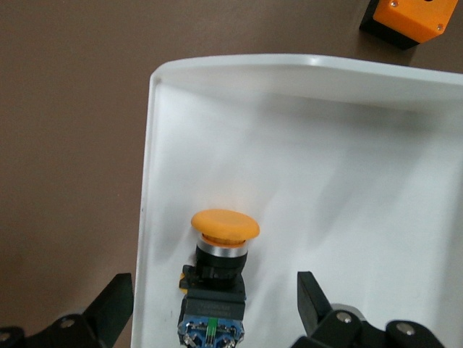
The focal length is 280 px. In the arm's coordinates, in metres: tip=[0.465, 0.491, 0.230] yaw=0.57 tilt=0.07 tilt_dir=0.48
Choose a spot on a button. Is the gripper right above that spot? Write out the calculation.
Button: at (219, 254)
Going straight down, the gripper lands at: (214, 277)
Gap right in the image: about 0.003 m
Gap up in the image: about 0.017 m
Image right, in the arm's axes = (cos(yaw), sin(yaw)) = (cos(0.57), sin(0.57)) = (0.842, 0.540)
Image up, in the arm's axes = (-sin(yaw), cos(yaw)) = (-0.540, 0.842)
Move = gap right * image right + gap up * image up = 0.003 * (0.842, 0.540) + 0.017 * (-0.540, 0.842) = (-0.007, 0.016) m
Target = tip + move = (0.465, 0.491) + (-0.007, 0.016) = (0.458, 0.507) m
Length of the move = sqrt((-0.007)^2 + 0.016^2) = 0.017 m
Lined up (within 0.02 m)? 0.017 < 0.02, so yes
